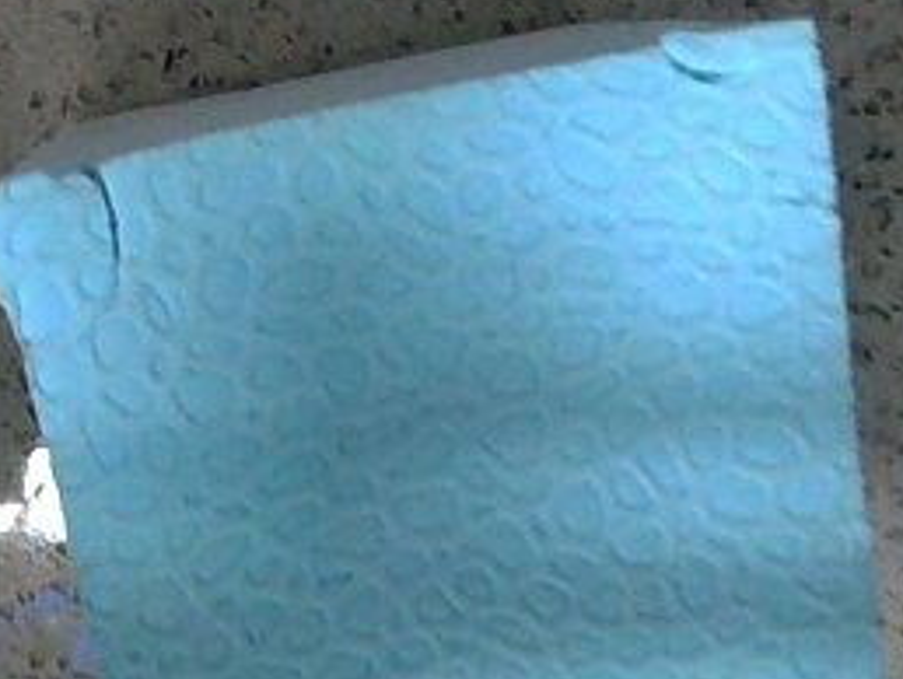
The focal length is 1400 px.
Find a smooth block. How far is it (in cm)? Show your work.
Pixel: (446, 372)
Edges: (74, 545), (850, 392)
Span in the image = √((850 - 74)² + (545 - 392)²) = 791 px
True span ≈ 5.6 cm
Depth = focal length · true span / span in the image = 1400 · 5.6 / 791 = 9.9 cm
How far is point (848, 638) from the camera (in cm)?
10.1
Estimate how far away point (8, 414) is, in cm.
15.6
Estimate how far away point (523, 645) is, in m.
0.100
